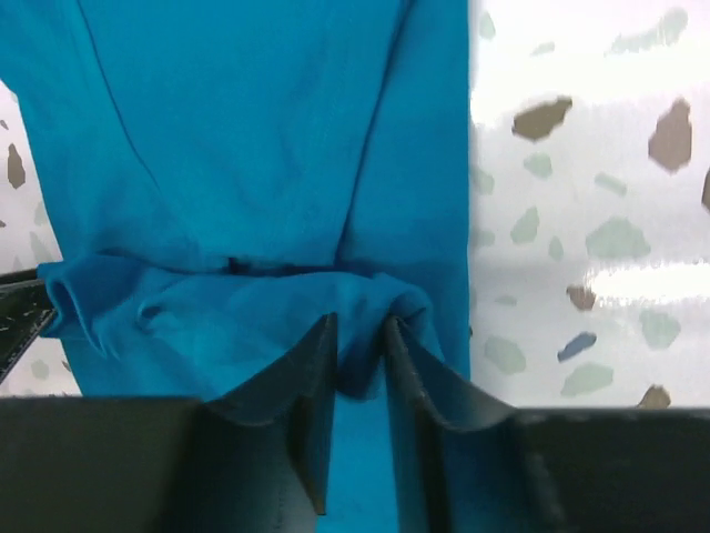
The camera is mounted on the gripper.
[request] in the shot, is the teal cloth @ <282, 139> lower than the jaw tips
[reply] No.
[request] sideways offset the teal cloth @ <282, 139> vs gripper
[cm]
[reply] About 3.1cm left.
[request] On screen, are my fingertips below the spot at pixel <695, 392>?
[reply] No.
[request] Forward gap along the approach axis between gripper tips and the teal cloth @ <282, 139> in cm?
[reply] About 7.1cm along the axis.
